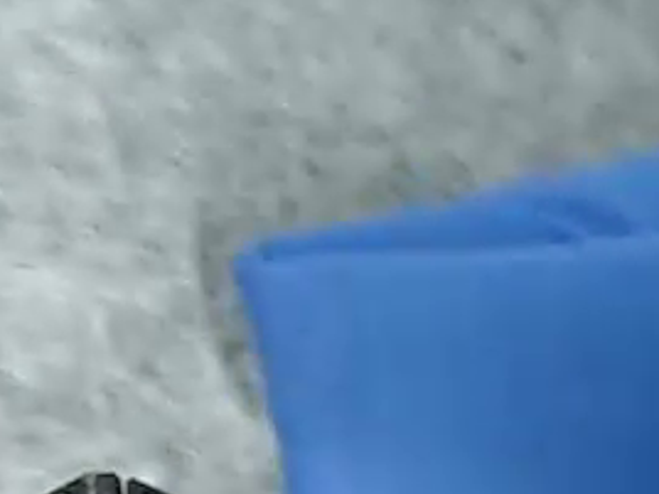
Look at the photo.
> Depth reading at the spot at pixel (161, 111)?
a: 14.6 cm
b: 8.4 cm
a
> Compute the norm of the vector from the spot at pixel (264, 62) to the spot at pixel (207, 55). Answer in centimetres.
0.7 cm
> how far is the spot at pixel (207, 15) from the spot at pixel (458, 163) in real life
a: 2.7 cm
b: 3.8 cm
b
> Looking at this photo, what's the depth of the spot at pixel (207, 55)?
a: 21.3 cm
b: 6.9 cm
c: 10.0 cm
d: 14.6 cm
d
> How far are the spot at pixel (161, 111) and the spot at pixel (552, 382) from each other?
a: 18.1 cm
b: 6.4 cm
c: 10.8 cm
b
